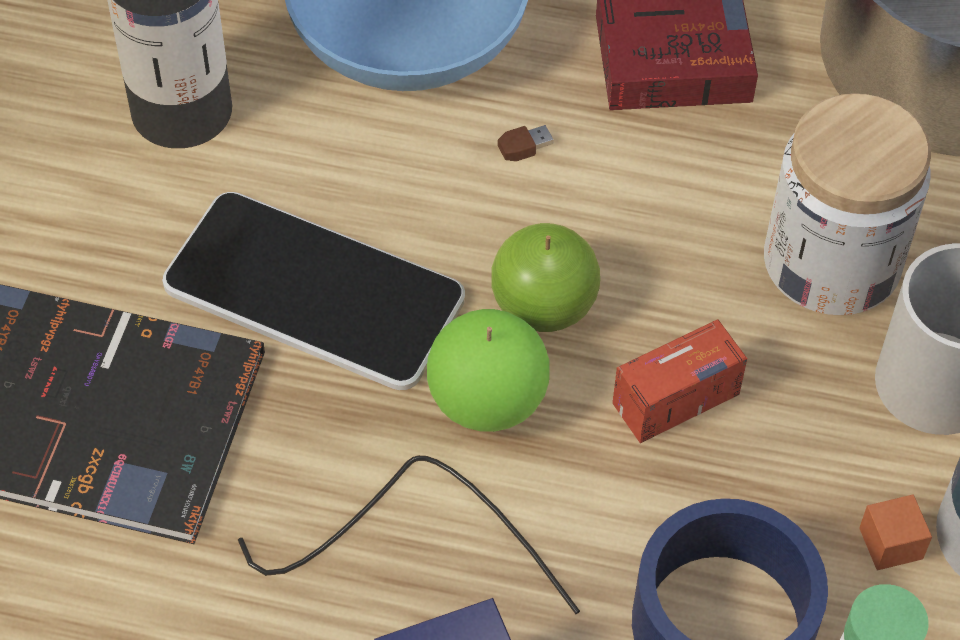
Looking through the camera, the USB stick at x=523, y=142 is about 121.6 cm away.
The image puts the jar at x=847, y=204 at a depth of 107.9 cm.
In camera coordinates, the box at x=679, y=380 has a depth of 109.4 cm.
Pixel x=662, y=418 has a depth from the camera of 110.6 cm.
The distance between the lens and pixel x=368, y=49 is 126.2 cm.
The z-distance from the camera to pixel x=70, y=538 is 108.1 cm.
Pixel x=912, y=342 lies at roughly 107.2 cm from the camera.
